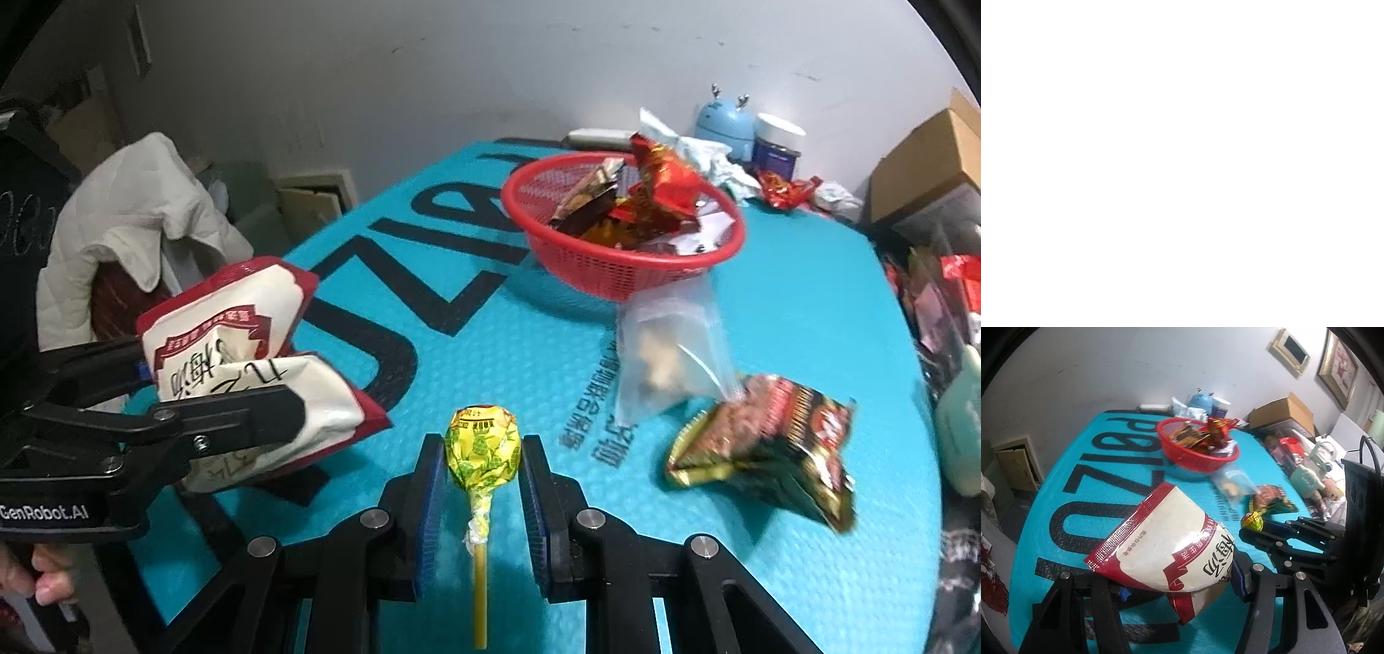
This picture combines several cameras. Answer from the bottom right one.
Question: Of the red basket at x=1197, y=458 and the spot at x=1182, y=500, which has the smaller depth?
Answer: The spot at x=1182, y=500.

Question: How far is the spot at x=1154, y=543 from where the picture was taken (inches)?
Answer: About 3.0 in.

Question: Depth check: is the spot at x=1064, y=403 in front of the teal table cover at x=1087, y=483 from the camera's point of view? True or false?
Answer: False.

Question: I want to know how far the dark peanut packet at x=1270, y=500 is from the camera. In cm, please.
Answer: About 23.7 cm.

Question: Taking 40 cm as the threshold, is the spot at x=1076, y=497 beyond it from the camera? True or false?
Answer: False.

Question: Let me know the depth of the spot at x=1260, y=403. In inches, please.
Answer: About 21.9 in.

